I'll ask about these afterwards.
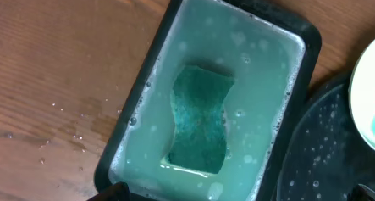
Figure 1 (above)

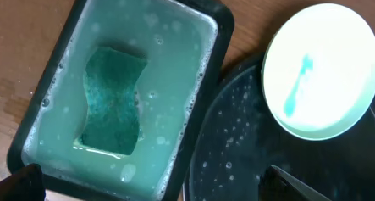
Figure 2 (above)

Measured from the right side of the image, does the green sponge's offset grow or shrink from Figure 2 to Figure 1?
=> shrink
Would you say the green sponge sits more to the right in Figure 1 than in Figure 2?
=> yes
